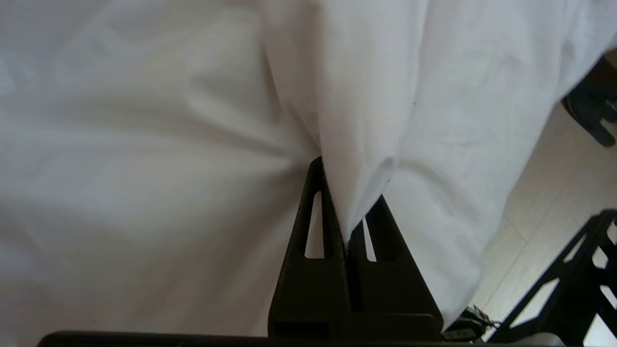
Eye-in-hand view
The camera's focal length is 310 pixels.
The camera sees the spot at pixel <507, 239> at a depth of 0.98m.
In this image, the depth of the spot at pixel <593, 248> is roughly 0.36m.
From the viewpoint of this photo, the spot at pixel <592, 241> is 0.37m away.
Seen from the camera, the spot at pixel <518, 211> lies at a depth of 1.03m.
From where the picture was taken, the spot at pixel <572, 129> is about 1.25m away.
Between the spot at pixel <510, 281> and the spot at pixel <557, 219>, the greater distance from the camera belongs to the spot at pixel <557, 219>.
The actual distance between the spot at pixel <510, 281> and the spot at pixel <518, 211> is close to 0.23m.
